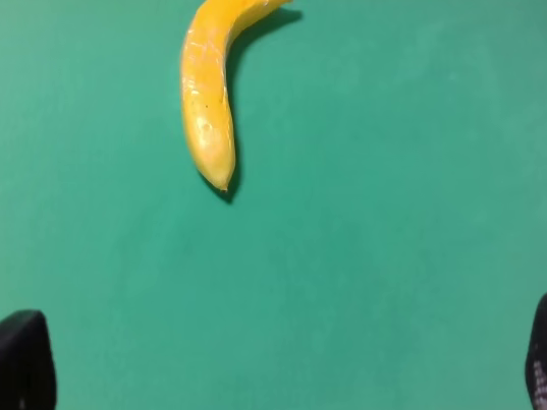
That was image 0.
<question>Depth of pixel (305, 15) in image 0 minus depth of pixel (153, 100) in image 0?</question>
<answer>Pixel (305, 15) in image 0 is 8.1 cm farther back.</answer>
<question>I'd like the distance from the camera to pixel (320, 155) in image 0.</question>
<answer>41.0 cm or so.</answer>
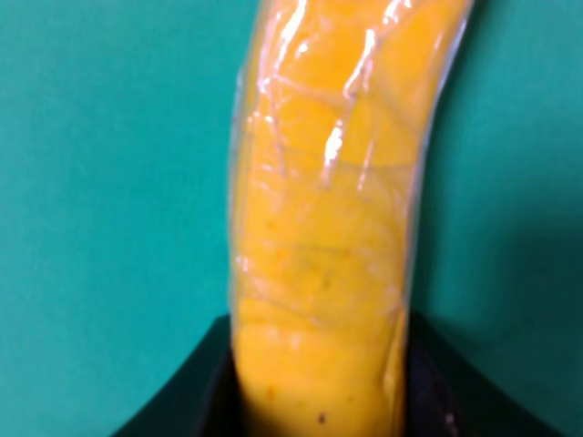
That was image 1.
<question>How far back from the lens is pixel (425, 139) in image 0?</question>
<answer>Its depth is about 44.0 cm.</answer>
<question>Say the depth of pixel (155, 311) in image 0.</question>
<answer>It's 32.8 cm away.</answer>
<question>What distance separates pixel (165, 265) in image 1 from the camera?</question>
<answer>11.3 cm from the camera.</answer>
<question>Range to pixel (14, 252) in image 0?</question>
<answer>33.3 cm, roughly.</answer>
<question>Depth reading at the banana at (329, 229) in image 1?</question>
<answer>I'd say 9.2 cm.</answer>
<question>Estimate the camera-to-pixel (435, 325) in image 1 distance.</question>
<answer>It's about 11.2 cm away.</answer>
